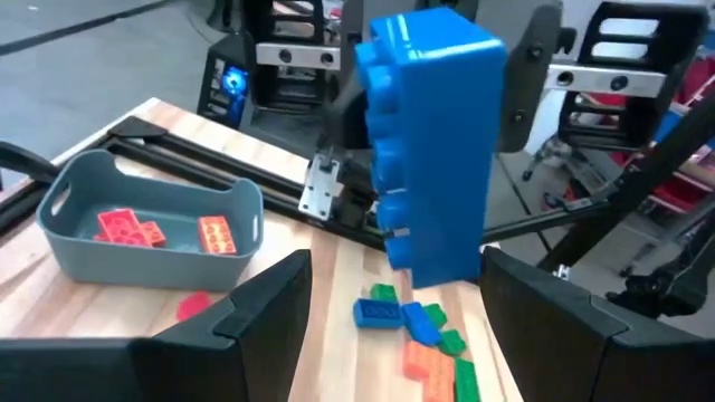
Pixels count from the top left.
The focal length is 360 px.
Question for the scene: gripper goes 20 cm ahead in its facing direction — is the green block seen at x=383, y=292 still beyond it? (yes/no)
yes
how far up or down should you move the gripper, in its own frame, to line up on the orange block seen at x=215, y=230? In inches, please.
5.3 in down
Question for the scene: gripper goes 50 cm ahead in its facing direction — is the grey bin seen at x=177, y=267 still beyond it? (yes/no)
no
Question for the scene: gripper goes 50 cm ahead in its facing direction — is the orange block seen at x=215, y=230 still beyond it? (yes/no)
no
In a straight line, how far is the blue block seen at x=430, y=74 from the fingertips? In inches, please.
approximately 2.4 in
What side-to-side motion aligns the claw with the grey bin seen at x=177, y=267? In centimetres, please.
20.1 cm to the left
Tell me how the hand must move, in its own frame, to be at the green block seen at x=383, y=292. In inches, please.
0.8 in to the right, 9.2 in down, 13.5 in forward
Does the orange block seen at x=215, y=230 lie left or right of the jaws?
left
